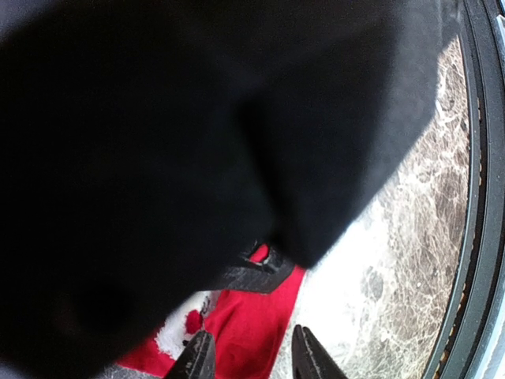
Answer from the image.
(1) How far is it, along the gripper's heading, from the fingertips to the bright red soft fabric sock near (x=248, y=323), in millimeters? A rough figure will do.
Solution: 12 millimetres.
